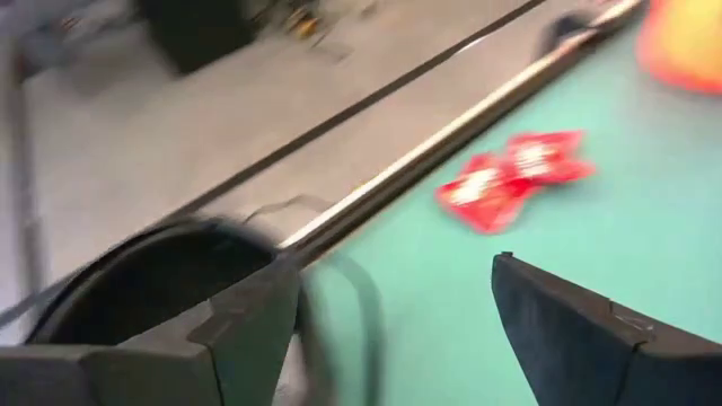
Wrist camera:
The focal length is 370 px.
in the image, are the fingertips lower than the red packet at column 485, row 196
Yes.
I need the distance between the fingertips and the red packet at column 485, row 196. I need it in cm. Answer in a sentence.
Measured at the fingertips, my distance to the red packet at column 485, row 196 is 28.6cm.
